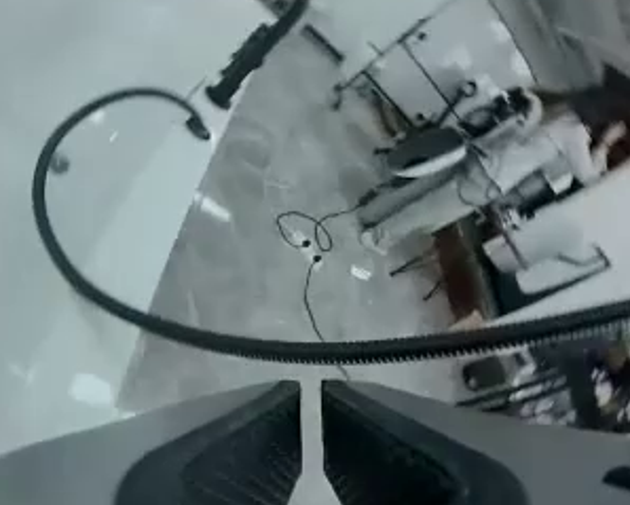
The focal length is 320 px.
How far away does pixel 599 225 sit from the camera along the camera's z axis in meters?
2.324

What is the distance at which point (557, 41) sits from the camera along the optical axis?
3107 millimetres

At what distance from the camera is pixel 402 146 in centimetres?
178.0

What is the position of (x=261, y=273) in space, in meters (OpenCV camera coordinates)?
(-0.203, 0.081, 1.195)

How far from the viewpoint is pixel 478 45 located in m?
2.421

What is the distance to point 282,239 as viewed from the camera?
1.374 metres

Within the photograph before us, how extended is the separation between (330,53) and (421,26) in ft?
5.928

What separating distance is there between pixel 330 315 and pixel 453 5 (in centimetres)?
279.2

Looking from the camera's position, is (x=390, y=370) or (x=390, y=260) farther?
(x=390, y=260)

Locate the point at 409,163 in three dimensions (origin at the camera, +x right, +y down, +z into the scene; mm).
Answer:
(521, -488, 1682)

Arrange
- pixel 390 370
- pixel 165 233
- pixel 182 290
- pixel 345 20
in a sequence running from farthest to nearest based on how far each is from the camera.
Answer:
pixel 345 20 → pixel 390 370 → pixel 182 290 → pixel 165 233

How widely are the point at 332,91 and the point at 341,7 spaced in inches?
60.10

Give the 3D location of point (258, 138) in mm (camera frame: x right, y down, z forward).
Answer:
(-298, -605, 1611)

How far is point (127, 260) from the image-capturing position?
0.294m

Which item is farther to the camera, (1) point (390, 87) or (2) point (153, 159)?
(1) point (390, 87)

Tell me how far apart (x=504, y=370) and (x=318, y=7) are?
394.1 cm

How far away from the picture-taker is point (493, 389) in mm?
2113

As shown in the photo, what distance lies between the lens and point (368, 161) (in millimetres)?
2748

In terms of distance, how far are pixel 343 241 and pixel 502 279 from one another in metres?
1.969

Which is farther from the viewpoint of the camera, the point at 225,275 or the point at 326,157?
the point at 326,157

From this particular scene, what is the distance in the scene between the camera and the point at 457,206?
1609mm

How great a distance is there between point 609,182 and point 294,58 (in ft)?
10.239

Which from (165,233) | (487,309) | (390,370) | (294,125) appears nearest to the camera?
(165,233)
